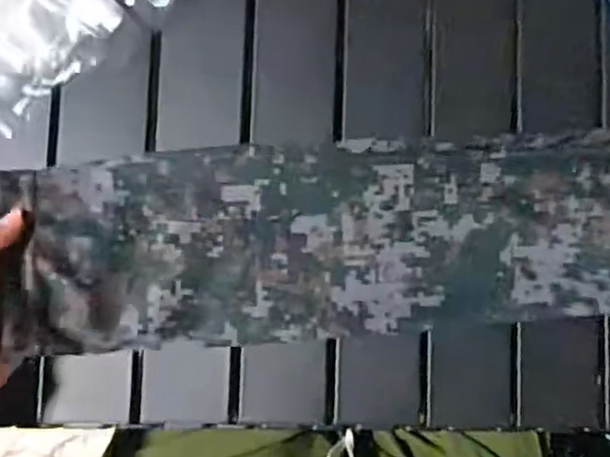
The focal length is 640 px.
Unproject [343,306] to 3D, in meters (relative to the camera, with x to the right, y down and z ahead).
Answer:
(0.026, 0.048, 0.396)

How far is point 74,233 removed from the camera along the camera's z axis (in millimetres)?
392

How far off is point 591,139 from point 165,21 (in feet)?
0.934

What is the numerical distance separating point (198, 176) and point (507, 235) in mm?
197

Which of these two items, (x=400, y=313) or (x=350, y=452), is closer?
(x=400, y=313)

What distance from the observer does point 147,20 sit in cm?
42.2

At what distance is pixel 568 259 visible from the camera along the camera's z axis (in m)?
0.394

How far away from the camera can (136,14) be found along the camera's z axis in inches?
16.60

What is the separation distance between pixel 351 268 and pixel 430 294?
0.053m

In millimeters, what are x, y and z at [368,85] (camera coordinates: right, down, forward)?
(43, -93, 416)

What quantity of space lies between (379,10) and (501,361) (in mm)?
243

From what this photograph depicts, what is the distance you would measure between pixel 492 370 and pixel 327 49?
232 mm

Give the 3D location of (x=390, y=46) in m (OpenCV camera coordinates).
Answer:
(0.058, -0.120, 0.422)

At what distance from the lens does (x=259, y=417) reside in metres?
0.397

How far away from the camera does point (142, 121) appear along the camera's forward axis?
418mm

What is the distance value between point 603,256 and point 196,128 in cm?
27.1

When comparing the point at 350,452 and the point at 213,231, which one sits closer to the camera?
the point at 213,231

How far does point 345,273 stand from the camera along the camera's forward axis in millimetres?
401

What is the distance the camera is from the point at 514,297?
394 millimetres

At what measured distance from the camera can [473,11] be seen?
0.424 m
